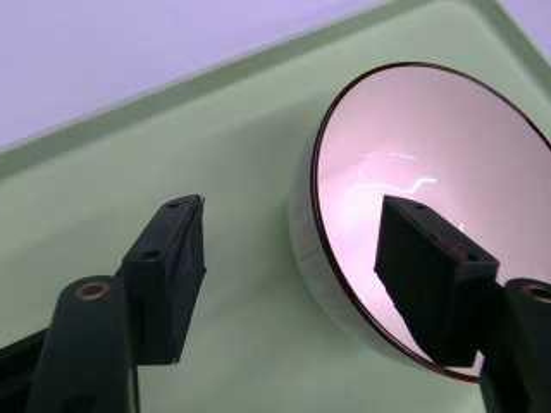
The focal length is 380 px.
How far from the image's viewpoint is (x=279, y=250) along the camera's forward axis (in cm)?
17.5

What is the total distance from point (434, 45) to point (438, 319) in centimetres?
23.6

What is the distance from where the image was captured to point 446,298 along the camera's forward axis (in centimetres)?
7.6

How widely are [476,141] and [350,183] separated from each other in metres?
0.058

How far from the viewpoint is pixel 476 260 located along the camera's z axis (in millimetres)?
74

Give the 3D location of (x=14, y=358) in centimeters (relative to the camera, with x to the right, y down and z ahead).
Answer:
(-4.5, 2.6, 6.1)

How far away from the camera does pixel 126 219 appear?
15.7cm

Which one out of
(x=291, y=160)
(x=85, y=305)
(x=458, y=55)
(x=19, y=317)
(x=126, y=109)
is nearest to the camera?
(x=85, y=305)

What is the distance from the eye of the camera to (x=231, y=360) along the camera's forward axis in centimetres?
15.3

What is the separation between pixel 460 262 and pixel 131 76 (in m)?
0.168

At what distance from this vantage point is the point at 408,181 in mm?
185

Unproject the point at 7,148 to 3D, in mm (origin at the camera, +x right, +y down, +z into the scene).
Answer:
(-106, -23, 141)

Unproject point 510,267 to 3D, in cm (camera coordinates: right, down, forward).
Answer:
(9.8, 2.5, 16.0)

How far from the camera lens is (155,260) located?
0.070 metres

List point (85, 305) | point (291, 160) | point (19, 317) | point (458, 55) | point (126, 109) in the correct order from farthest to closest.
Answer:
point (458, 55) → point (291, 160) → point (126, 109) → point (19, 317) → point (85, 305)

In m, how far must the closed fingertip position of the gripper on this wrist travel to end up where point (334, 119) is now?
0.055

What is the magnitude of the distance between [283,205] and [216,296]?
5.4 centimetres

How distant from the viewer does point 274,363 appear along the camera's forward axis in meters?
0.158

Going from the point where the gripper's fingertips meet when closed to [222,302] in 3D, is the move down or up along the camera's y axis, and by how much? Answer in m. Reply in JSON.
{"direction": "down", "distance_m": 0.033}

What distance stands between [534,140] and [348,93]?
0.085 m

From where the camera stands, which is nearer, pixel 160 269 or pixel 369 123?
pixel 160 269

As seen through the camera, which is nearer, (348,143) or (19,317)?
(19,317)

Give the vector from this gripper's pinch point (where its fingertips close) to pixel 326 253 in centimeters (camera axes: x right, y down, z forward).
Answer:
(1.2, 0.6, -0.2)

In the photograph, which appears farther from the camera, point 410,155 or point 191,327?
point 410,155

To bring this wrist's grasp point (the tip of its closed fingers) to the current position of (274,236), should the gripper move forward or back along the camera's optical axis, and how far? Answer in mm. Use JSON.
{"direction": "forward", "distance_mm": 63}

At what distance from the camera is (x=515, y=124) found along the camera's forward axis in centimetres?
16.2

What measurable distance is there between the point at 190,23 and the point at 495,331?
7.84 inches
